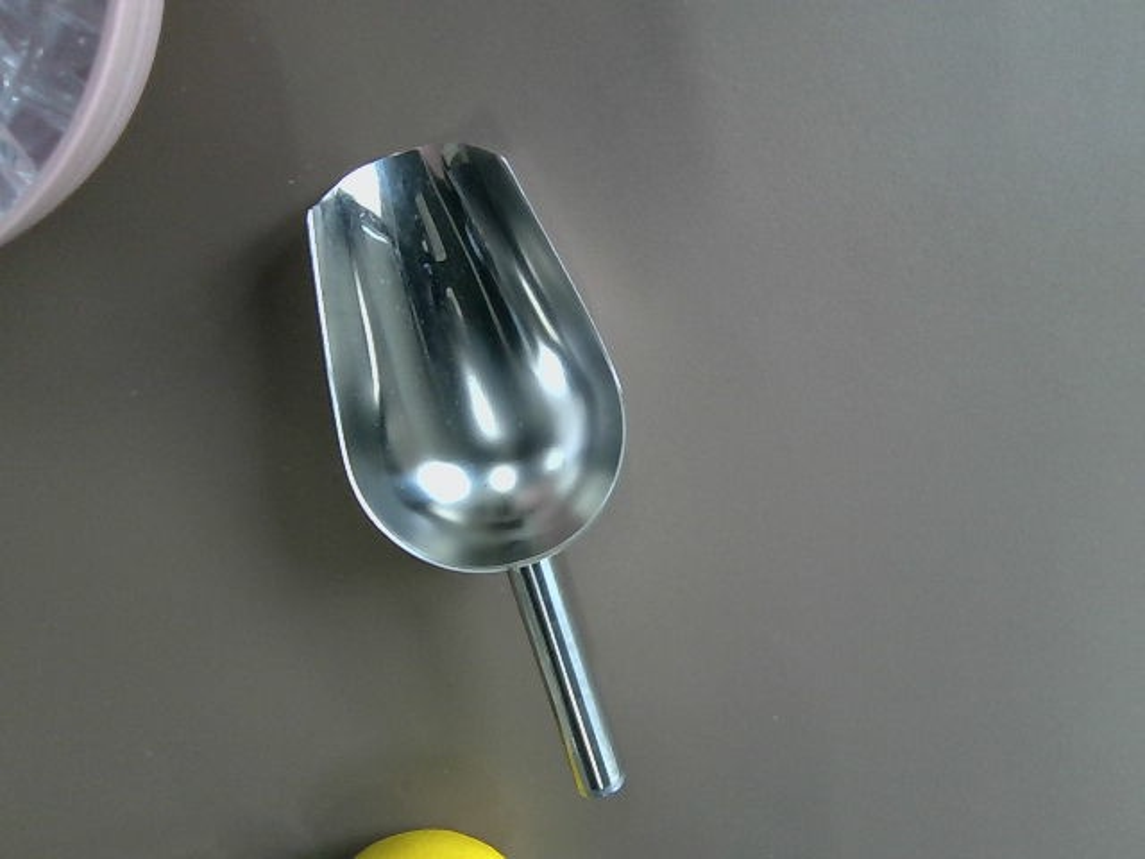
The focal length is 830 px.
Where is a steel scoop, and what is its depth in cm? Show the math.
Pixel: (474, 430)
Edge pixels: (361, 504), (623, 447)
Size in pixels = √((623 - 361)² + (504 - 447)²) = 268 px
True size ≈ 9.1 cm
Depth = focal length · true size / size in pixels = 830 · 9.1 / 268 = 28.2 cm
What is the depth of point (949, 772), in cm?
38.6
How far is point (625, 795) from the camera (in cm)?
37.6
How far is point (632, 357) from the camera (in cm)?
31.9
